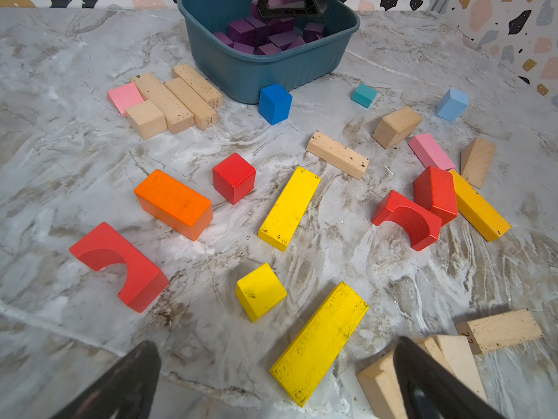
Question: What size is the long yellow bar located at (300,368) along its longest edge?
(A) 5.3 in (B) 3.4 in
Answer: (B)

Question: What's the length of the vector from the orange bar located at (167,199) to the light blue cube located at (453,103)?
(A) 33.7 in (B) 8.3 in (C) 16.7 in
Answer: (C)

Question: How far is the long yellow bar located at (300,368) away from the storage bin located at (242,73)?
(A) 1.1 in (B) 5.0 in (C) 2.3 in (D) 10.8 in
Answer: (D)

Question: Which one is deeper in the image, the light blue cube located at (453,103) or the long yellow bar located at (300,368)?
(A) the light blue cube (B) the long yellow bar
Answer: (A)

